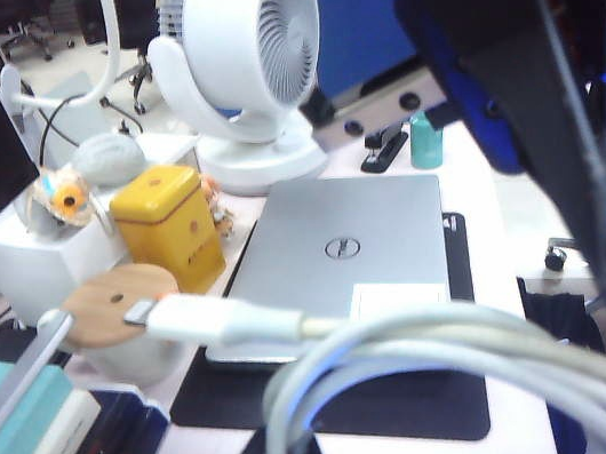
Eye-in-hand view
Input: Estimate depth: pixel 176,109.
a: 250 mm b: 417 mm c: 696 mm
Output: c
Input: quick q: pixel 47,329 under 260 mm from the cam?
a: No b: Yes
Output: a
Input: I want to know how far pixel 424,86 is from the camera.
a: 217 mm b: 103 mm c: 149 mm d: 315 mm
Output: c
Input: distance camera pixel 88,18
a: 3952 mm b: 581 mm c: 1100 mm d: 2085 mm
Output: a
Input: Kindly provide the distance between pixel 121,151 and pixel 424,86.
a: 486 mm b: 703 mm
Output: a
Input: closest to cam between pixel 529,220 and pixel 121,151?
a: pixel 529,220 b: pixel 121,151
Output: b
